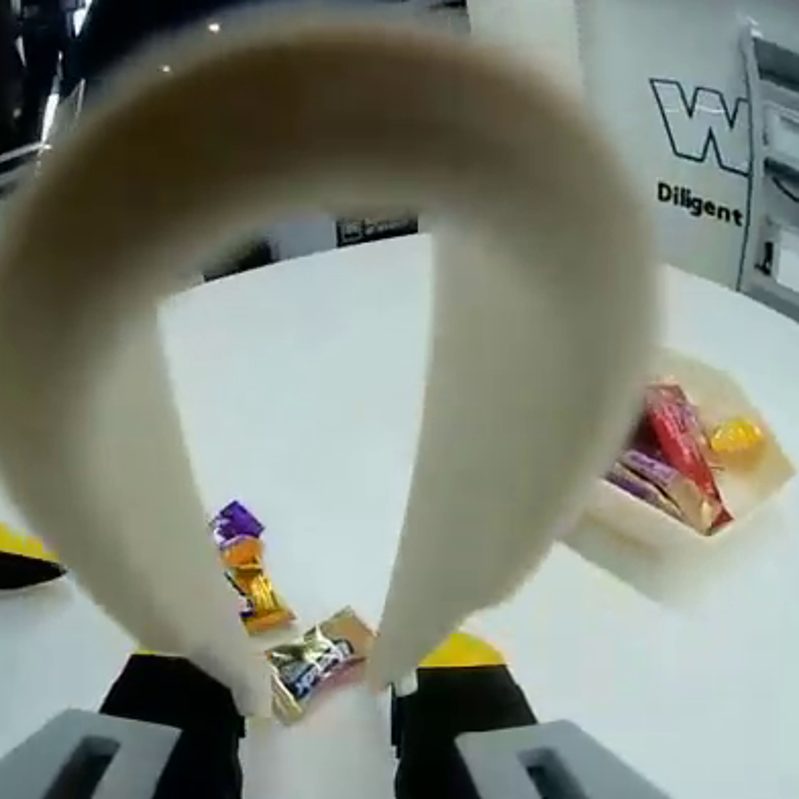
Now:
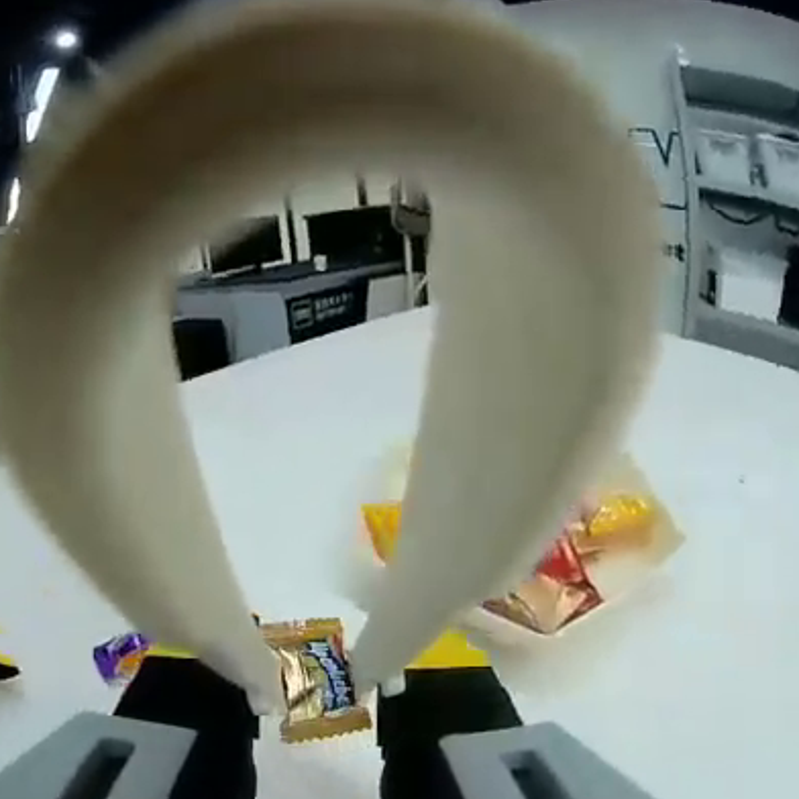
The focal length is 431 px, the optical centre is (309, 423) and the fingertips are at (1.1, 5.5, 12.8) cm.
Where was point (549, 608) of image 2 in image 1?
[696, 512]
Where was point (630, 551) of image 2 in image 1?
[742, 477]
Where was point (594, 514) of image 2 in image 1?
[714, 431]
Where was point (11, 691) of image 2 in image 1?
[51, 596]
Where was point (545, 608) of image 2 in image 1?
[692, 511]
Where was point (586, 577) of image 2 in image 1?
[716, 490]
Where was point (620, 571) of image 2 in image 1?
[736, 494]
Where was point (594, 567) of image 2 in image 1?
[719, 483]
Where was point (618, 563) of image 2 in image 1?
[736, 485]
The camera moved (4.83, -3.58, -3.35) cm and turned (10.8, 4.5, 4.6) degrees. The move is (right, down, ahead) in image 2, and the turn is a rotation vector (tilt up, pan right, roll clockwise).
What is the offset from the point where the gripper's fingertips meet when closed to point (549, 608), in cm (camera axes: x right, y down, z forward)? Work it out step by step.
Match in image 1: (696, 512)
Lens distortion: too large to triangulate
Estimated depth ≈ 16.1 cm
Right of the camera ≈ 10.9 cm
Down from the camera ≈ 8.4 cm
From the fingertips = (right, down, depth) − fingertips = (10.9, 8.4, 16.1) − (1.1, 5.5, 12.8) = (9.8, 2.9, 3.3) cm
Between the fingers? no
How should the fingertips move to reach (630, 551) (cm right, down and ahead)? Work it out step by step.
Match in image 1: (742, 477)
Lens distortion: too large to triangulate
Estimated depth ≈ 19.5 cm
Right of the camera ≈ 19.1 cm
Down from the camera ≈ 7.6 cm
From the fingertips = (right, down, depth) − fingertips = (19.1, 7.6, 19.5) − (1.1, 5.5, 12.8) = (18.0, 2.1, 6.7) cm
Between the fingers? no
